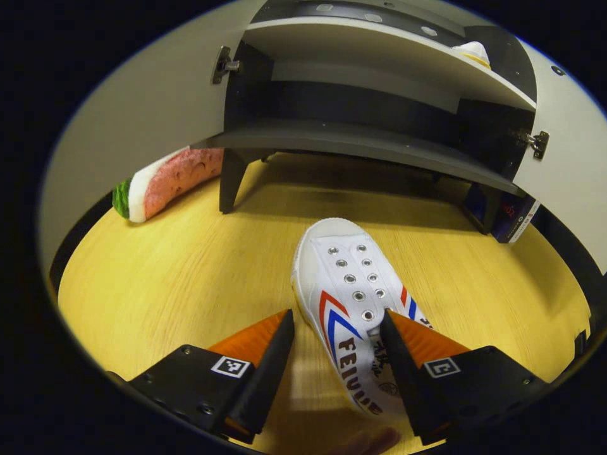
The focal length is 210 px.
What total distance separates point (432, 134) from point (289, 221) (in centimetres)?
42.1

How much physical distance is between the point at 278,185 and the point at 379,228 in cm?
19.0

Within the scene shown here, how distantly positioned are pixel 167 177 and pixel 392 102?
0.472 meters

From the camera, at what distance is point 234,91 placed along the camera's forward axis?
19.3 cm

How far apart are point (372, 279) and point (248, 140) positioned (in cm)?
20.2

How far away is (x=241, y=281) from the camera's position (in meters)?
0.189

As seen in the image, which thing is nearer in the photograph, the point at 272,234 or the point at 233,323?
the point at 233,323

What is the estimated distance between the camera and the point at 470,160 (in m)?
0.246

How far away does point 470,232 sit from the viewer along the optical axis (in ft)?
0.844

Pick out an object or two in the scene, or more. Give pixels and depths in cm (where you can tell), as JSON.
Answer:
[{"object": "white shoe", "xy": [347, 284], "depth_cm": 14.5}, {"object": "watermelon-slice toy", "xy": [167, 184], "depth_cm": 25.1}, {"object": "dark box", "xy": [511, 218]}, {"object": "shoe cabinet", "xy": [344, 142], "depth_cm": 19.6}]

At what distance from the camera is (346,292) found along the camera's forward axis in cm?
14.0

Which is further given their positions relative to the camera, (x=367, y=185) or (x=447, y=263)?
(x=367, y=185)

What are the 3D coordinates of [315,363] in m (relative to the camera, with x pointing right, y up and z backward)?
(0.004, -0.122, -0.126)

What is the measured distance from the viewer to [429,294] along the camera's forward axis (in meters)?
0.172

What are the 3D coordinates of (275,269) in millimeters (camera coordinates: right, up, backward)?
(-30, -49, -203)

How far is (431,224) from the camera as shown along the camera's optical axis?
0.890 ft

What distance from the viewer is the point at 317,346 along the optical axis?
0.455 feet

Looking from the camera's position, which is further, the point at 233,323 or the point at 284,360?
the point at 233,323
